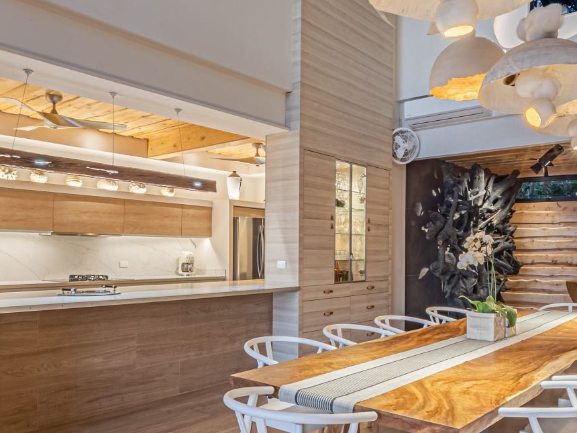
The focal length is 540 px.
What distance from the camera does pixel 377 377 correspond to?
85.6 inches

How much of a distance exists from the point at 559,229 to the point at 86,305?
8034 mm

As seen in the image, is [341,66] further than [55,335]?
Yes

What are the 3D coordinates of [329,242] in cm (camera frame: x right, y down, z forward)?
(45, 28, 567)

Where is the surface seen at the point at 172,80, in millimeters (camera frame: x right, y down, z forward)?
(-881, -1038, 4322)

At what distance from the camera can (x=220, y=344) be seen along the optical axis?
190 inches

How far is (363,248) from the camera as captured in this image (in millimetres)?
6191

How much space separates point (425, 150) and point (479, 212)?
3.65 feet

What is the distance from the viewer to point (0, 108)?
583 cm

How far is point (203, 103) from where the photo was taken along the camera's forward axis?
456 cm

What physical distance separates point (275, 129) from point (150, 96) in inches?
55.9

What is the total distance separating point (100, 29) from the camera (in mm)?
3876

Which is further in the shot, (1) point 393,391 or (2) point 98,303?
(2) point 98,303

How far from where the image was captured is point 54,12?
3633 mm

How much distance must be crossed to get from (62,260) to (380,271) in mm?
3906

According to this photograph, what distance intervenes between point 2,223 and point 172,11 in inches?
124

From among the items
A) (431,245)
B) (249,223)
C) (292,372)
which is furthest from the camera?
(249,223)

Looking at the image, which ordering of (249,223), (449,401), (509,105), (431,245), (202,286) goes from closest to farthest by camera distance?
(449,401)
(509,105)
(202,286)
(431,245)
(249,223)

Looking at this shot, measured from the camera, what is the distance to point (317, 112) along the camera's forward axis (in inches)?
220

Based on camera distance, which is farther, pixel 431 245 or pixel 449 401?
pixel 431 245

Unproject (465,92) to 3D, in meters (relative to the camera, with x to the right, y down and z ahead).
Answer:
(0.91, -0.62, 2.78)

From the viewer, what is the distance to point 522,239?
9.42m

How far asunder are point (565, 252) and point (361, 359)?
777 cm
